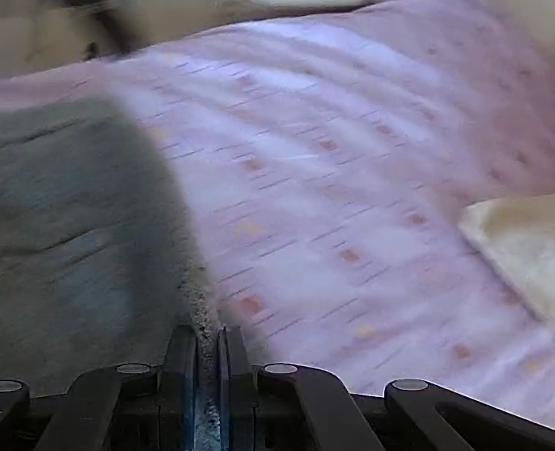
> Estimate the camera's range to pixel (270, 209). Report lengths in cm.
35.9 centimetres
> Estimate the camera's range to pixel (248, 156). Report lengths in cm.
39.1 centimetres
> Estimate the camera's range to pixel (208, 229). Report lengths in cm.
32.5 centimetres
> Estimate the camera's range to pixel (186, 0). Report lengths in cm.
83.3 centimetres
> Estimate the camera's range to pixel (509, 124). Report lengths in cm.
63.9 centimetres
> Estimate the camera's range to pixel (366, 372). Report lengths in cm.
29.3 centimetres
